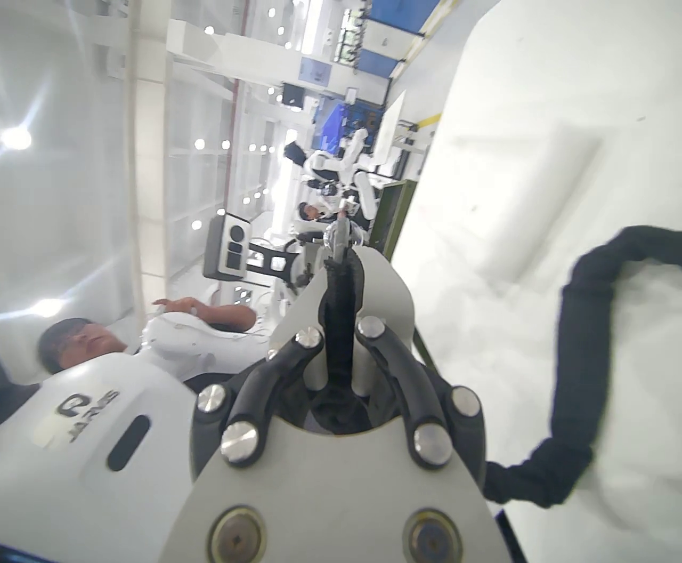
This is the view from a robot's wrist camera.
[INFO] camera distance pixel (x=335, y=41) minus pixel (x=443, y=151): 459.6 centimeters
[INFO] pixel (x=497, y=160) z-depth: 33.5 centimeters
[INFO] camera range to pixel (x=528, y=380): 23.7 centimeters
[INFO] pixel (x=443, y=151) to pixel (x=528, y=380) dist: 45.3 centimeters
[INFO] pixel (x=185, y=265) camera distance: 502.4 centimeters
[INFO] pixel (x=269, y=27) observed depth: 502.4 centimeters
